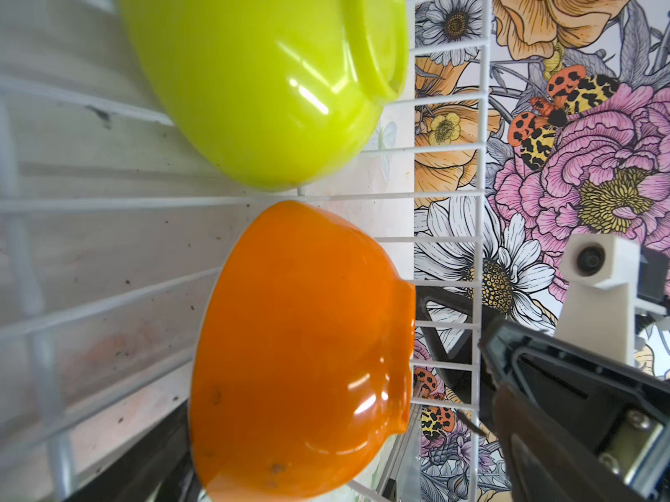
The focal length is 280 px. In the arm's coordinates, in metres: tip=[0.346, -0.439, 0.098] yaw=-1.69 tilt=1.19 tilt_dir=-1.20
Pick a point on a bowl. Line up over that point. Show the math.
Bowl: pixel (274, 77)
Where the gripper would land: (188, 361)
Gap right in the picture ≈ -0.019 m (measured in the arm's xy plane; from this camera angle, the point appears right of the landing spot)
Gap up in the picture ≈ 0.095 m
Picture right, in the arm's axes = (cos(yaw), sin(yaw)) = (cos(-1.69), sin(-1.69)) = (-0.119, -0.993)
Picture up, in the arm's axes = (-sin(yaw), cos(yaw)) = (0.993, -0.119)
Move = gap right × picture right + gap up × picture up = -0.019 × (-0.119, -0.993) + 0.095 × (0.993, -0.119) = (0.097, 0.008) m
Goal = tip + move = (0.346, -0.439) + (0.097, 0.008) = (0.443, -0.431) m
Distance to move = √(0.097² + 0.008²) = 0.097 m
Already lined up (within 0.02 m)? 0.097 ≥ 0.02, so no
